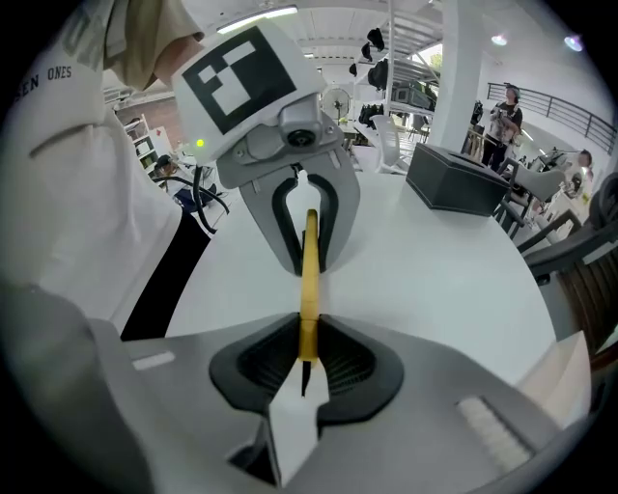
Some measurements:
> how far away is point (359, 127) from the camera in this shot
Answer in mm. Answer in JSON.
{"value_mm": 1594}
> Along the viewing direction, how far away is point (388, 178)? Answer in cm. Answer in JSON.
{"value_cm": 30.6}
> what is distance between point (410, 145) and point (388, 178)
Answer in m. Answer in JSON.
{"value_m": 1.624}
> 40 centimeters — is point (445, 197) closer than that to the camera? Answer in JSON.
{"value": true}
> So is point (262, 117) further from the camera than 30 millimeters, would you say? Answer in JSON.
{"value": true}
